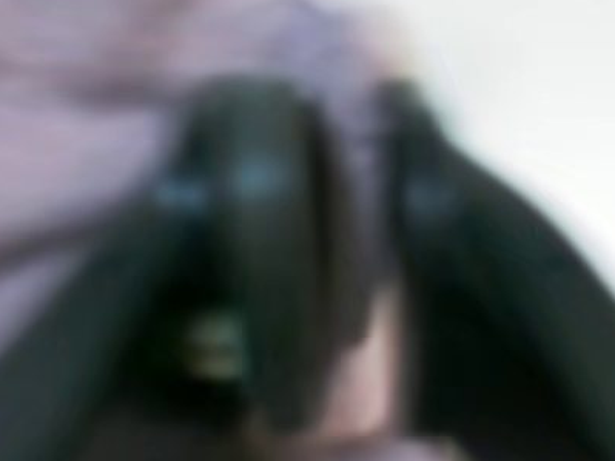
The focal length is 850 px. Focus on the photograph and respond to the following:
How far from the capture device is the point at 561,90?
11.7 centimetres

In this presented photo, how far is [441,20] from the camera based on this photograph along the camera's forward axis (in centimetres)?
11.2

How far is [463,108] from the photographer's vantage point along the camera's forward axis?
4.56 inches

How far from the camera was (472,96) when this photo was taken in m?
0.116
